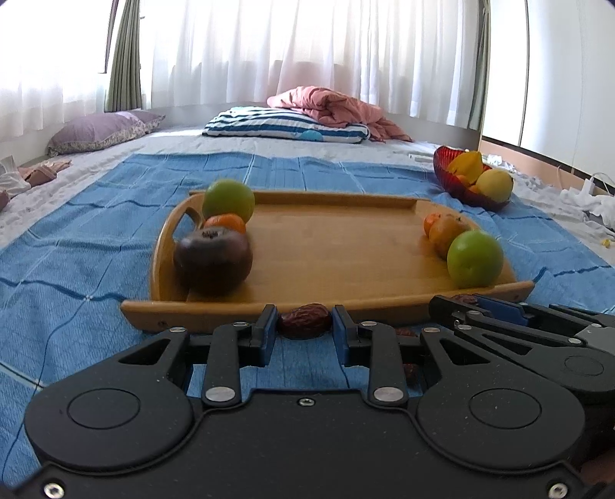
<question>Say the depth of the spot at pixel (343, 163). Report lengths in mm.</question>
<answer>693 mm</answer>
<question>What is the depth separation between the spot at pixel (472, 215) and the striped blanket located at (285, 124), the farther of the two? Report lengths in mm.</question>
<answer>668 mm</answer>
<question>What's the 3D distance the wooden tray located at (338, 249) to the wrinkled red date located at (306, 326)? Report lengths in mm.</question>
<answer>179 mm</answer>
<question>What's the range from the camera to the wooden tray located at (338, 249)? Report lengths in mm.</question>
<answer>310 mm</answer>
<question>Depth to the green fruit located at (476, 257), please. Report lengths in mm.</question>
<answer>229 mm</answer>
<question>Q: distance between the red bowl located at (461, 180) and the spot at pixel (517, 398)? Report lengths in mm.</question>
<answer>599 mm</answer>
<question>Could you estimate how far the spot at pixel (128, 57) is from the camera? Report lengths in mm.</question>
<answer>1155 mm</answer>
